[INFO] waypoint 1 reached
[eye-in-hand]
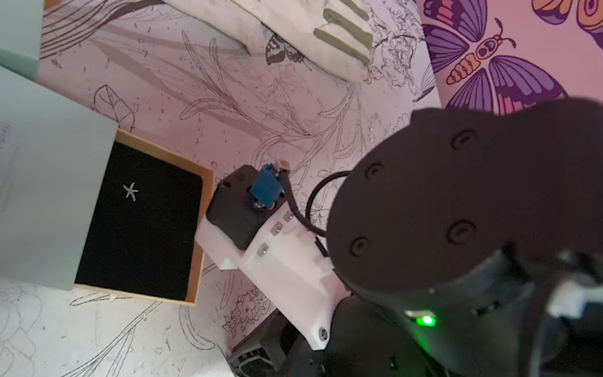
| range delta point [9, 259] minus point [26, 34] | -0.028 meters |
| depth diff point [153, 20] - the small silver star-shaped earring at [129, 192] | 0.062 meters |
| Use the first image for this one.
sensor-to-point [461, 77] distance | 0.638 meters |
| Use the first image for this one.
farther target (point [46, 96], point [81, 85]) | Point [81, 85] |
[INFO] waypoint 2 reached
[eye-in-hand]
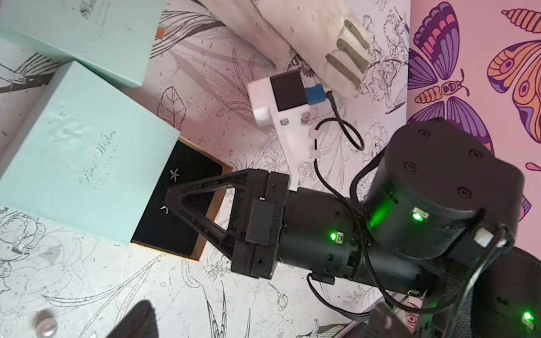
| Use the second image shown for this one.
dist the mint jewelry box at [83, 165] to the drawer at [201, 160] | 0.105 meters |
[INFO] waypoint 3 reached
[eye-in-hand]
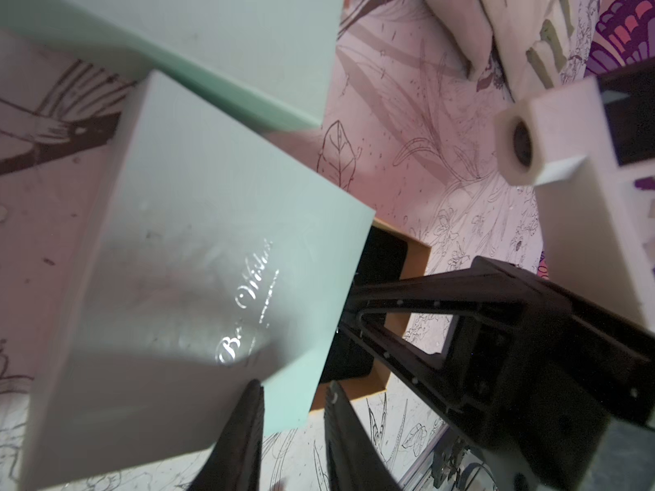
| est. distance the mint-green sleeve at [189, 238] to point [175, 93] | 0.032 meters |
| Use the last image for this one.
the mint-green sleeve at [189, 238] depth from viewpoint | 0.067 meters |
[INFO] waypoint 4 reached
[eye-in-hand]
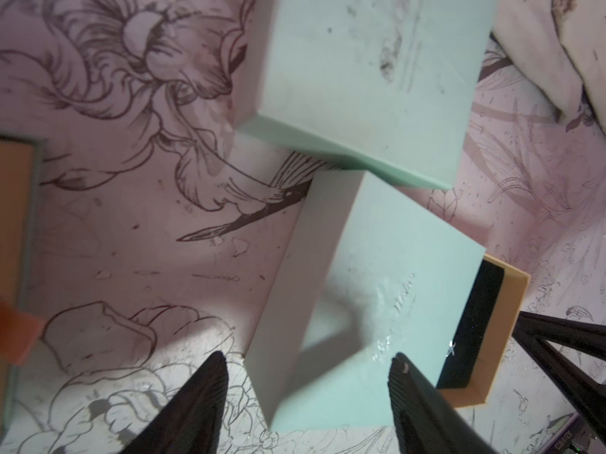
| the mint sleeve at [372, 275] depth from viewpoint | 0.099 meters |
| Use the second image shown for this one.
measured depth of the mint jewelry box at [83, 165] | 0.215 meters |
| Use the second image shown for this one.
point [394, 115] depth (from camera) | 0.639 meters |
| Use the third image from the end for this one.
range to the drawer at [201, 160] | 0.300 meters |
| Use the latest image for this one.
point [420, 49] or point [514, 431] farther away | Point [514, 431] |
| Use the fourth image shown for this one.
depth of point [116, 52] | 0.083 meters |
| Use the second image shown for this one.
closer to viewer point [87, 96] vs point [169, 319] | Point [87, 96] |
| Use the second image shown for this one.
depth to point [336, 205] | 0.251 meters |
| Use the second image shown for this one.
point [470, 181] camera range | 0.187 meters |
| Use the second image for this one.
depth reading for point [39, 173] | 0.197 meters |
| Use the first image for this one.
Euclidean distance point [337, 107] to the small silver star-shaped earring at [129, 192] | 0.271 meters |
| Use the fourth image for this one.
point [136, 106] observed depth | 0.088 meters |
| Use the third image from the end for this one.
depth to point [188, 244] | 0.292 meters |
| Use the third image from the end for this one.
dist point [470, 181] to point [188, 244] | 0.222 meters |
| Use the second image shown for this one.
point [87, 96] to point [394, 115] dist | 0.568 meters |
